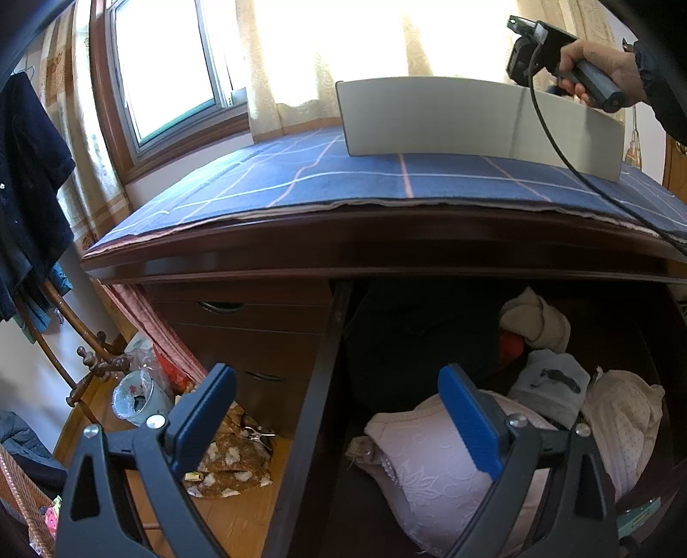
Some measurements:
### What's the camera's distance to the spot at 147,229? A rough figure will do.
21 cm

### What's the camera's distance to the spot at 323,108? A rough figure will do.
56 cm

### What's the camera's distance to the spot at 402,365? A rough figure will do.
16 cm

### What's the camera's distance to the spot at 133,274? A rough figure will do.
23 cm

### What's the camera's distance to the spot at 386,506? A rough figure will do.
13 cm

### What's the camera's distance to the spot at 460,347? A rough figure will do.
17 cm

